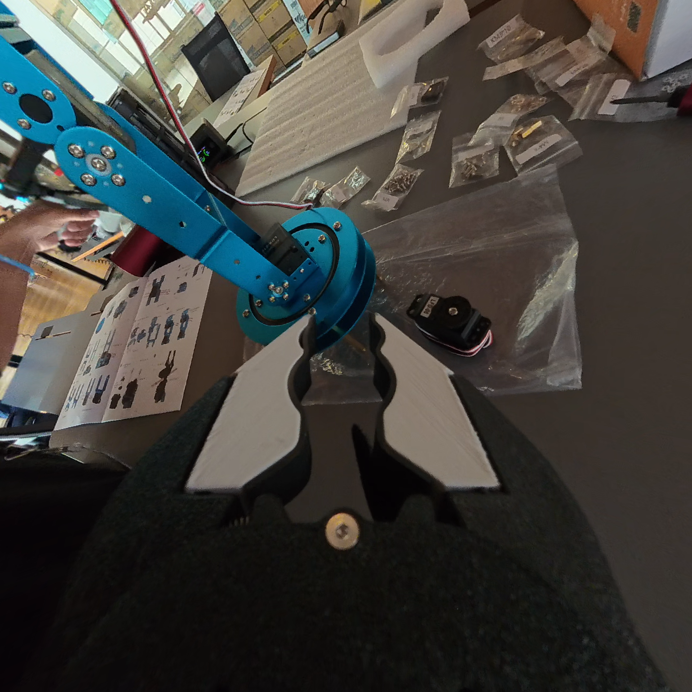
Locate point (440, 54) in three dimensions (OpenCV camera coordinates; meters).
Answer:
(0.112, -0.343, 0.342)

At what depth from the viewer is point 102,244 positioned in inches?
100.32

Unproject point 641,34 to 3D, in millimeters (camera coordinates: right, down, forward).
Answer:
(197, -208, 194)

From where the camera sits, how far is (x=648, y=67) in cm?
20.1

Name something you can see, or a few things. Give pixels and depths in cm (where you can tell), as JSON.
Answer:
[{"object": "black servo", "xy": [453, 318], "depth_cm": 17.5}, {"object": "printed leaflet", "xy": [138, 337], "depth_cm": 50.1}, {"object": "clear sheet", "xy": [487, 262]}]

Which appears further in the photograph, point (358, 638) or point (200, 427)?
point (200, 427)

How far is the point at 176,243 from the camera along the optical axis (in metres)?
0.15

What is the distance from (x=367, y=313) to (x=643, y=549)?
0.22 m

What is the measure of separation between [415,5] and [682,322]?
0.50 metres

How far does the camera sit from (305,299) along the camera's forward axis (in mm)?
204

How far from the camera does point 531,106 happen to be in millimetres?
249

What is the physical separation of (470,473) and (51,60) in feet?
0.70

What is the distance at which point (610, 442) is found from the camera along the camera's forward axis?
0.15 meters

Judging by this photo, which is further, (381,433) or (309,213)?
(309,213)

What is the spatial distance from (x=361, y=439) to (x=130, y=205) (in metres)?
0.20

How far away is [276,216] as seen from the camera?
41.2cm

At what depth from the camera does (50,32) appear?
353.7 cm

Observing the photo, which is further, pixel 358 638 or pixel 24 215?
pixel 24 215
